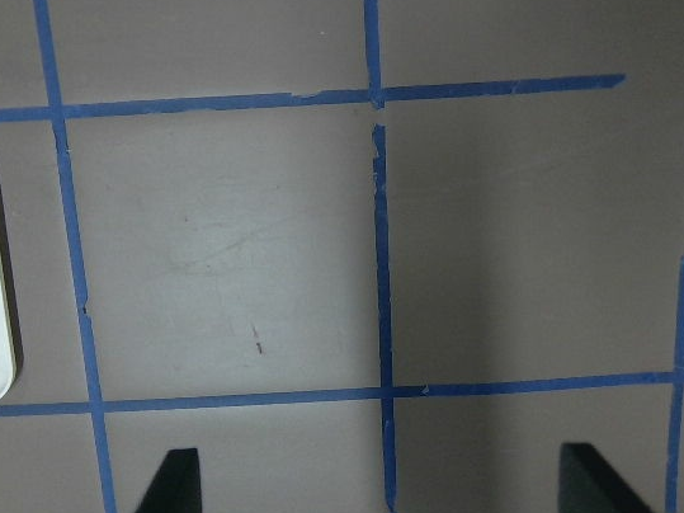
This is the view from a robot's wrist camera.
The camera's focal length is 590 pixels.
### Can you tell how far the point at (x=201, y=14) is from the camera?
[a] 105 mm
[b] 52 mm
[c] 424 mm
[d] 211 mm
[c]

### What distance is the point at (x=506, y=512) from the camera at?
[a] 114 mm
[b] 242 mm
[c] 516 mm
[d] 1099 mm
[c]

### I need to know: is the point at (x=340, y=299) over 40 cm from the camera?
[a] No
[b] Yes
[b]

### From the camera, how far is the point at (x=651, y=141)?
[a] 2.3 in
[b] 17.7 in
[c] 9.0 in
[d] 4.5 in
[b]

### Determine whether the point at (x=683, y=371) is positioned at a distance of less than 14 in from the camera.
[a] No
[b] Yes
[a]

